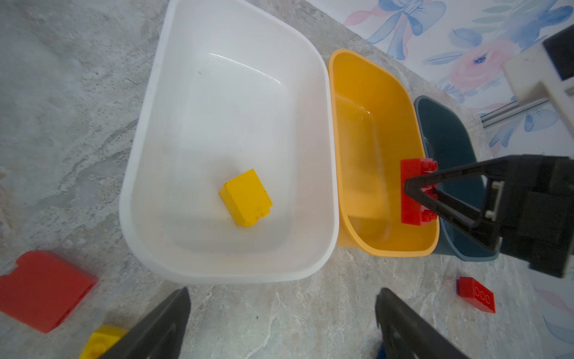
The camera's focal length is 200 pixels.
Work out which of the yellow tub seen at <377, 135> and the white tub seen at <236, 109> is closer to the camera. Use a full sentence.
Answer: Of the yellow tub seen at <377, 135> and the white tub seen at <236, 109>, nearest the camera position is the white tub.
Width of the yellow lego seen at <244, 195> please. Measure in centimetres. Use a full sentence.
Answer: To grasp the yellow lego seen at <244, 195>, the gripper must open about 4 centimetres.
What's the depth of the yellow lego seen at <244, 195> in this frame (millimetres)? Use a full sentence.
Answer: The yellow lego seen at <244, 195> lies at roughly 183 millimetres from the camera.
